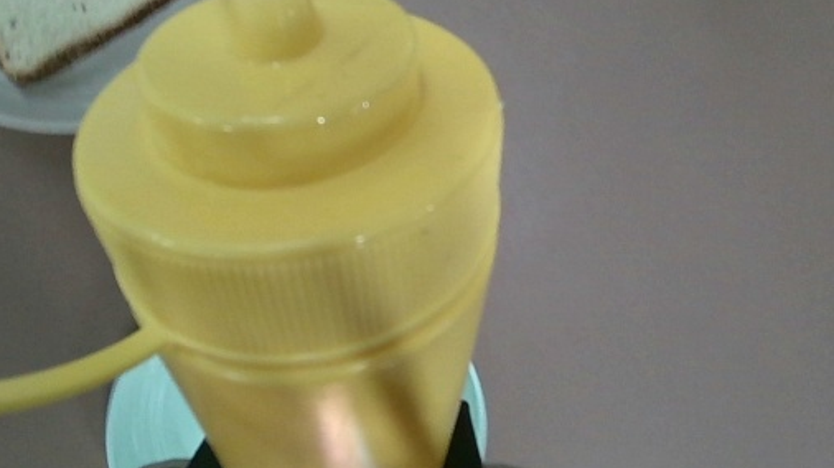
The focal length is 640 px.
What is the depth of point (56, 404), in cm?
34.4
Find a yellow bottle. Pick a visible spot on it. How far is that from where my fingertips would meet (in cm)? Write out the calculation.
Where the fingertips would meet: pixel (351, 435), depth ≈ 16.4 cm
Yellow bottle: pixel (287, 163), depth ≈ 7.2 cm
Ahead = object depth - fingertip depth = 7.2 - 16.4 = -9.2 cm
Right of the fingertips ≈ -0.1 cm
Down from the fingertips ≈ -6.4 cm
Distance = √(ahead² + right² + down²) = √((-9.2)² + (-0.1)² + (-6.4)²) = 11.2 cm
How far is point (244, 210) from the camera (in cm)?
7.1
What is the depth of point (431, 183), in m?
0.073
